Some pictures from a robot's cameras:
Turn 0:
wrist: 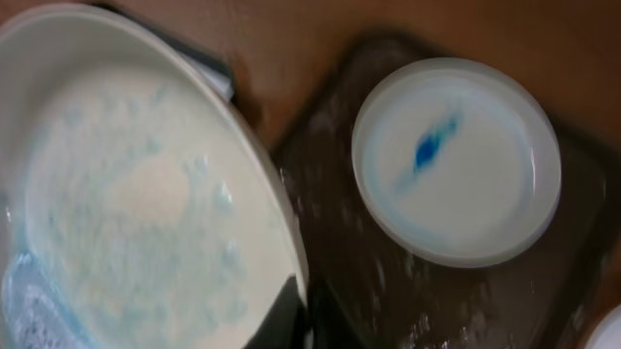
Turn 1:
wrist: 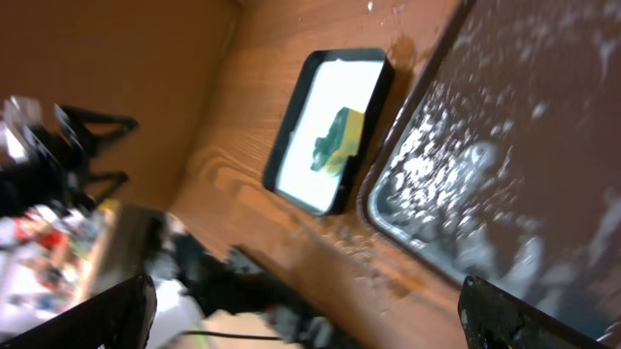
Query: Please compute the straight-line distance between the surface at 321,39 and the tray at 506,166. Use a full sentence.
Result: The Euclidean distance from the surface at 321,39 to the tray at 506,166 measures 43.4 centimetres.
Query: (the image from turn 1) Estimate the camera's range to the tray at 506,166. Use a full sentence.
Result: Measured from the camera, the tray at 506,166 is 34.6 centimetres away.
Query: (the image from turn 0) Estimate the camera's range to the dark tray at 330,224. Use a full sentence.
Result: The range from the camera to the dark tray at 330,224 is 29.5 centimetres.
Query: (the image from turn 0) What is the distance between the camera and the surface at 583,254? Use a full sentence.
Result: The distance from the camera to the surface at 583,254 is 28.7 centimetres.
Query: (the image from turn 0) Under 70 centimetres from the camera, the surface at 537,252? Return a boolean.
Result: true
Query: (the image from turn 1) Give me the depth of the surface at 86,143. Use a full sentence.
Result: Seen from the camera, the surface at 86,143 lies at a depth of 31.7 centimetres.
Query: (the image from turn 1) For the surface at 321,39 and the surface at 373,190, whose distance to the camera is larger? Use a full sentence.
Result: Depth comparison of the surface at 321,39 and the surface at 373,190: the farther is the surface at 321,39.
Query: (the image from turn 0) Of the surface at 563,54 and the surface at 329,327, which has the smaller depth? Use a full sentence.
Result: In the depth comparison of the surface at 563,54 and the surface at 329,327, the closer one is the surface at 329,327.
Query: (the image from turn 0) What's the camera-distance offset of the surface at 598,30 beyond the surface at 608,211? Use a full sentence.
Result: The camera's distance to the surface at 598,30 is greater than its distance to the surface at 608,211 by 4.5 centimetres.
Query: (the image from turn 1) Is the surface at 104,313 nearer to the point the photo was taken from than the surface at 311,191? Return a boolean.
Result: true
